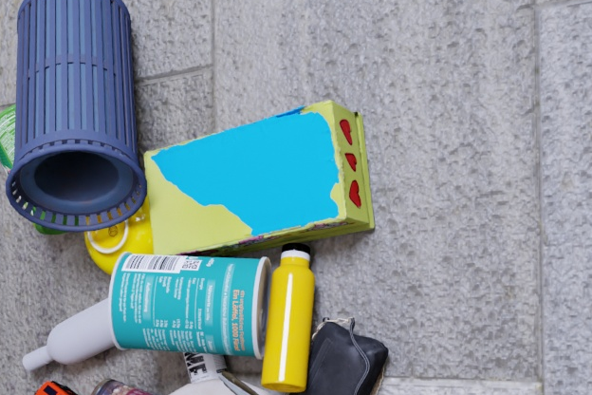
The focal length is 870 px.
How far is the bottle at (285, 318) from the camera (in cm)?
85.1
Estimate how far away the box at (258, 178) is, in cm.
87.9
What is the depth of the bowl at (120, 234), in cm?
97.0
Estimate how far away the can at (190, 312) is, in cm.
86.5
